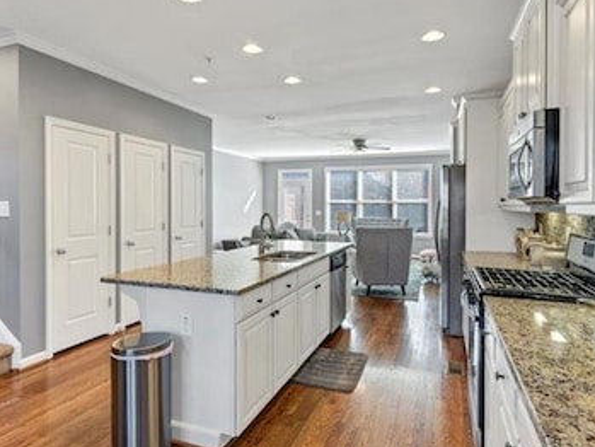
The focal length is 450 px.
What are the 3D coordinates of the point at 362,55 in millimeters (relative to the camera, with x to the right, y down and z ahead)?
(529, -1391, 3715)

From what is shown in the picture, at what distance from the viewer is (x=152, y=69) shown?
407 cm

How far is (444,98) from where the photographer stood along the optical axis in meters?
5.18

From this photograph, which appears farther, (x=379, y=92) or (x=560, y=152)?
(x=379, y=92)

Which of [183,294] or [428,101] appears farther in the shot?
[428,101]

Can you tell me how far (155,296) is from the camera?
2494 millimetres

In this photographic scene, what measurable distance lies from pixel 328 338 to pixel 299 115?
10.3ft

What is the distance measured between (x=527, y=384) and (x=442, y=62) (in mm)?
3372

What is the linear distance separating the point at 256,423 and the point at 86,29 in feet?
9.63

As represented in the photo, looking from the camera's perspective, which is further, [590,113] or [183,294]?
[183,294]

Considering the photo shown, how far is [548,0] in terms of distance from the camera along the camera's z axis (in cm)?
205

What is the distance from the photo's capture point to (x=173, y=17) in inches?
117

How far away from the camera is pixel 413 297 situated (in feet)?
20.8

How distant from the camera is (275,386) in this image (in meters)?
2.84

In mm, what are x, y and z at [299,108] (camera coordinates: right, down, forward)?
(12, -1465, 5693)

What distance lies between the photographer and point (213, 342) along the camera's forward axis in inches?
93.4

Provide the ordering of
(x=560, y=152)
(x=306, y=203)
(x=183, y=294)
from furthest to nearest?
(x=306, y=203) → (x=183, y=294) → (x=560, y=152)

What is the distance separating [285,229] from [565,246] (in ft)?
20.0

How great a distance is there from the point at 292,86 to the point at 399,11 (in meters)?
1.91

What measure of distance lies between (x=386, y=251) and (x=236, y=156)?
553cm

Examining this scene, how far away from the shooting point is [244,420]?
7.92 ft

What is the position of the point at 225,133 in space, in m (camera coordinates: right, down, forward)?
(-1.24, -1.54, 7.65)

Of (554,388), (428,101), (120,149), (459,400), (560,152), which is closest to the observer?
(554,388)
